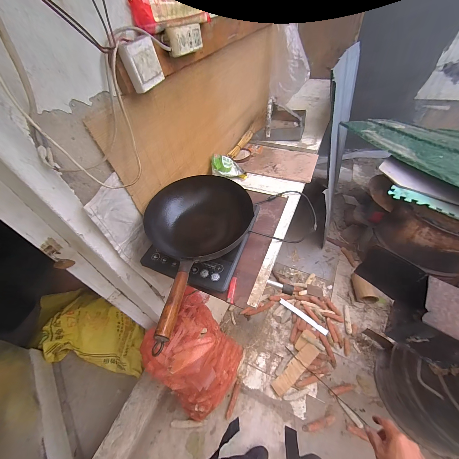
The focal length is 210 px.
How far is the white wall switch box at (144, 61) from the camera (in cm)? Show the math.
Endpoints: (130, 41), (148, 91)
True span ~ 12.4 cm
Span in pixels = sqrt((148 - 130)**2 + (91 - 41)**2) = 53 px
Distance from the camera = focal length * true span / span in pixels = 210 * 12.4 / 53 = 49.1 cm
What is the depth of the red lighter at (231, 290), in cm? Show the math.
Endpoints: (234, 276), (229, 303)
True span ~ 7.8 cm
Span in pixels = sqrt((234 - 229)**2 + (303 - 276)**2) = 27 px
Distance from the camera = focal length * true span / span in pixels = 210 * 7.8 / 27 = 60.7 cm
